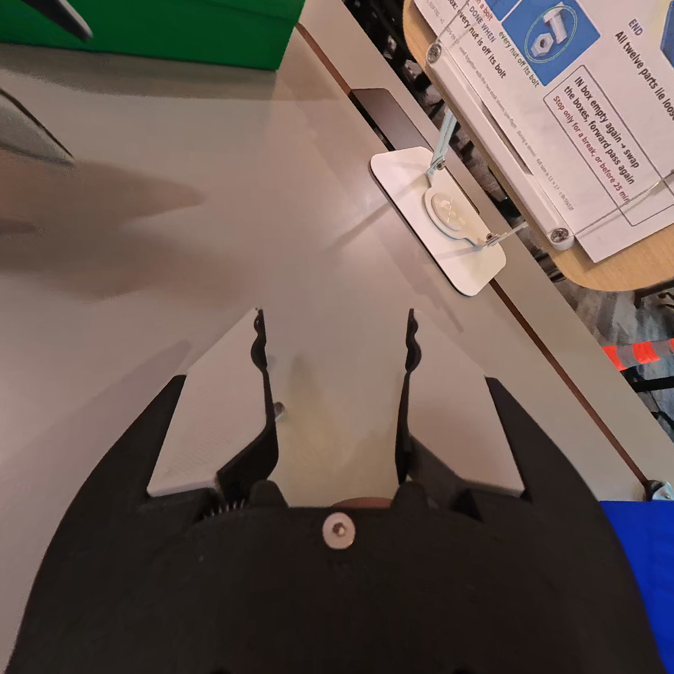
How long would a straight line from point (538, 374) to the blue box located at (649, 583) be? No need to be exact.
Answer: approx 22 cm
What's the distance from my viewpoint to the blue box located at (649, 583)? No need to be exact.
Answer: It's roughly 26 cm from the lens.
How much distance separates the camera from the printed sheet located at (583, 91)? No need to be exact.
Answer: Roughly 22 cm from the viewpoint.
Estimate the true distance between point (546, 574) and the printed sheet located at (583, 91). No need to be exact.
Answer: Close to 32 cm.
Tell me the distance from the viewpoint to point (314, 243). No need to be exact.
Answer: About 28 cm from the camera.
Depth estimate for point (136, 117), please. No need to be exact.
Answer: 23 cm, roughly.
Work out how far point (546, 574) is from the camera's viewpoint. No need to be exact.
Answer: Approximately 5 cm.
